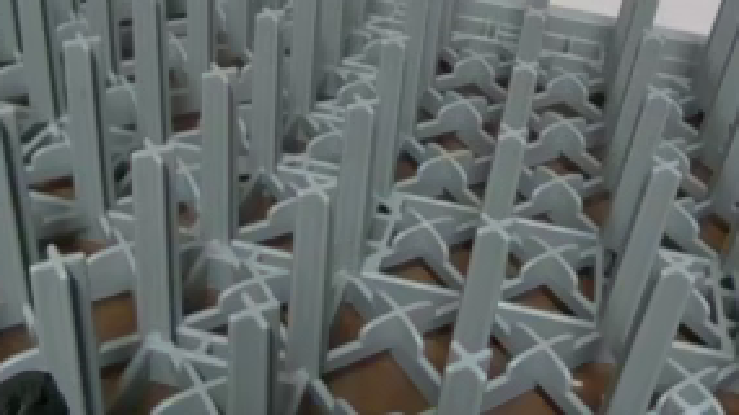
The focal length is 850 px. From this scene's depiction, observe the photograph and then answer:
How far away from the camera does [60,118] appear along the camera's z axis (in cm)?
40.0

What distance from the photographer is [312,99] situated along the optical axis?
1.392ft

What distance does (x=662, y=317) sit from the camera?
24.6 cm

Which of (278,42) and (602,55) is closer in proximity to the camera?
(278,42)

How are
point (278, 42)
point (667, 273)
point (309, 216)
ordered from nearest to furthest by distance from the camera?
point (667, 273) < point (309, 216) < point (278, 42)

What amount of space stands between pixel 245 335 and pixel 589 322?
6.37 inches

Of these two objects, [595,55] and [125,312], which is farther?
[595,55]

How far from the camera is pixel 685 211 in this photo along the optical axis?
0.386 m

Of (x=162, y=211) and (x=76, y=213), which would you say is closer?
(x=162, y=211)

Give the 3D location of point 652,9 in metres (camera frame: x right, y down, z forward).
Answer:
(0.168, -0.118, 0.482)

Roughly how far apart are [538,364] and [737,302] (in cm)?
10.2

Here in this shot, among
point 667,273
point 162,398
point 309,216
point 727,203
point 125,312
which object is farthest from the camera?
point 727,203

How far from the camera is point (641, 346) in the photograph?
25.5cm

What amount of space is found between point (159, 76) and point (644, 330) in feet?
0.767

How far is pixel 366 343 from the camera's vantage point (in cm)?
30.5

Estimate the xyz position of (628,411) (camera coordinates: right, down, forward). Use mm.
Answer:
(83, 65, 271)

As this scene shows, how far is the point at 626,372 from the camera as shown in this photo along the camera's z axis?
26.3 cm

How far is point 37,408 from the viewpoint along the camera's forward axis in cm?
9.3

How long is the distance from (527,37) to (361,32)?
9.9 cm

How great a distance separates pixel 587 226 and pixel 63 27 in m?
0.290

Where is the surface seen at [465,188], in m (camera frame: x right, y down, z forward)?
(0.044, -0.009, 0.380)

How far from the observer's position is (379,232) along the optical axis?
0.353 m

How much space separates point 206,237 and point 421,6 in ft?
0.638
